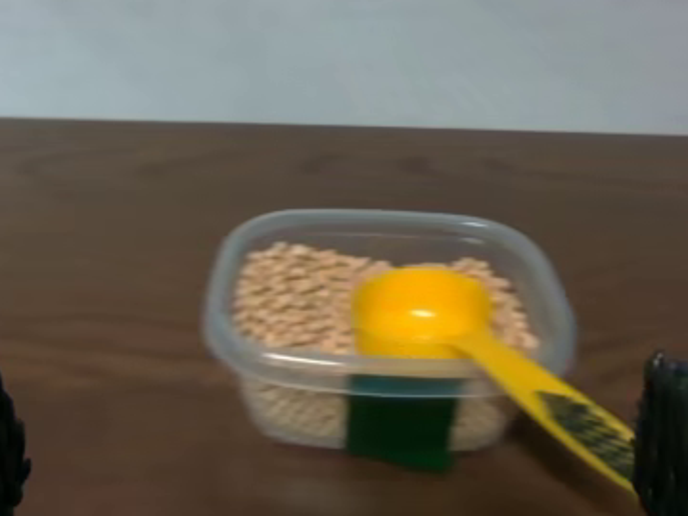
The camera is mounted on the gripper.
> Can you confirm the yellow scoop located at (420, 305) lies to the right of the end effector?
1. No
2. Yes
2
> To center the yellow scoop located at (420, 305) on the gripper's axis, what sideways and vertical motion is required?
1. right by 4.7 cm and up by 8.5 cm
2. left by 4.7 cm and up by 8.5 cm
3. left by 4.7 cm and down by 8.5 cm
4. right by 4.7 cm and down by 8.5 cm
4
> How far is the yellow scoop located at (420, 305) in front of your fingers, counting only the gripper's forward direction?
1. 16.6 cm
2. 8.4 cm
1
